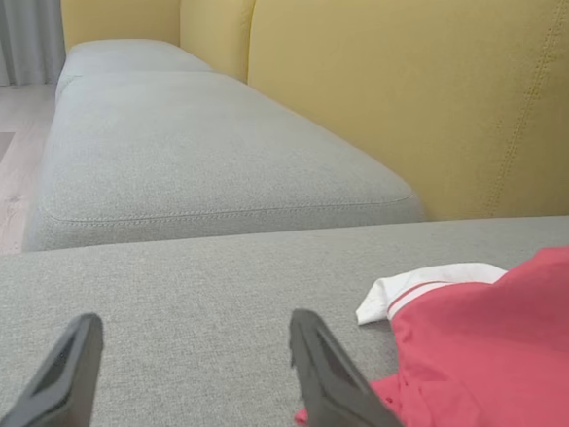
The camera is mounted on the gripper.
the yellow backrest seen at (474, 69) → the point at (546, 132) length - 125 millimeters
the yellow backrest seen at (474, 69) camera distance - 718 millimeters
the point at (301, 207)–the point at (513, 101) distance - 291 millimeters
